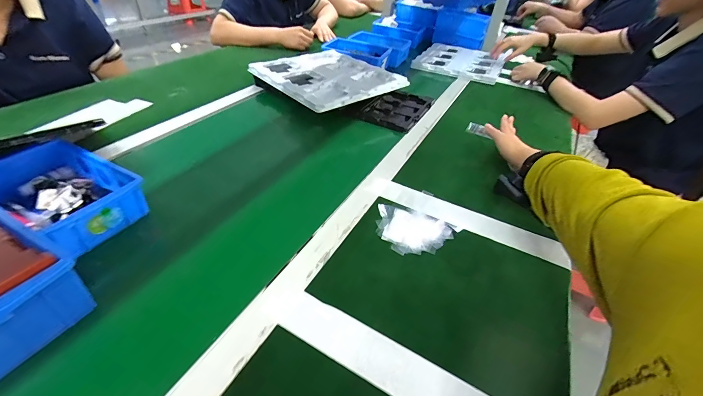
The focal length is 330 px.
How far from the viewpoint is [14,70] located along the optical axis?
781mm

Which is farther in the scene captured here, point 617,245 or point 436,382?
point 436,382

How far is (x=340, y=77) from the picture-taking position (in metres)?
0.800

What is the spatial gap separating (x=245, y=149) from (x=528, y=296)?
0.616 meters

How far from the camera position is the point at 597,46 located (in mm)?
1035

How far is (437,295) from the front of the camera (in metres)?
0.405

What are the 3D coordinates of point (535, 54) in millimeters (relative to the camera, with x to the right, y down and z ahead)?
(633, -494, 1130)

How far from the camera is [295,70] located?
0.869 metres

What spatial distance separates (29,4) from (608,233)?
3.865ft

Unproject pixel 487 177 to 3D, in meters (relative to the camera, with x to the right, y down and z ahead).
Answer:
(0.256, -0.038, 0.618)

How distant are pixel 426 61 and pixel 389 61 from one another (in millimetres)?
130

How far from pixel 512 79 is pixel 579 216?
86.8 centimetres

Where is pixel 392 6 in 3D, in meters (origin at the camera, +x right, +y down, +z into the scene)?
(0.170, -0.794, 1.360)

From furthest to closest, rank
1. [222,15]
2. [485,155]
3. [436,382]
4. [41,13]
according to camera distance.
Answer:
[222,15] → [41,13] → [485,155] → [436,382]

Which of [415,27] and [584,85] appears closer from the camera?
[584,85]

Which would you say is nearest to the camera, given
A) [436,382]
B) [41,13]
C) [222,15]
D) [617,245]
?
[617,245]

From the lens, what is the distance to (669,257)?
232 millimetres

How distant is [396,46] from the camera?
1.136m

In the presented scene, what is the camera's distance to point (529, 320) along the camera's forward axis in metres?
0.380

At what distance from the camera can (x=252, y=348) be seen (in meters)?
0.344

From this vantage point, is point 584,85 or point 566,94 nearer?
point 566,94

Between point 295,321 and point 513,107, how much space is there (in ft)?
2.987

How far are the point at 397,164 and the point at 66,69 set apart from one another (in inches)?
35.43
